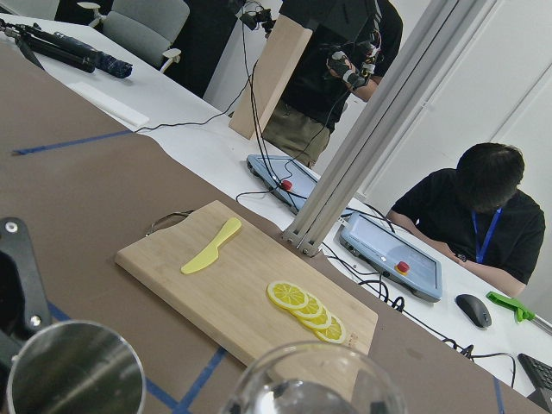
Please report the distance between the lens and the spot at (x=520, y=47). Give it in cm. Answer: Its depth is about 210.4 centimetres.
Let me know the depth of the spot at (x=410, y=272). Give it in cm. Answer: Depth: 104.1 centimetres.
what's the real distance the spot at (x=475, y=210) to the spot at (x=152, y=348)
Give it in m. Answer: That's roughly 1.339 metres.
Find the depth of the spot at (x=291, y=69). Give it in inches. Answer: It's about 51.6 inches away.
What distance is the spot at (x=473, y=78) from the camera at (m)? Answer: Somewhere near 2.220 metres.
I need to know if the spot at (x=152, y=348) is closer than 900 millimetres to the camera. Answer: Yes.
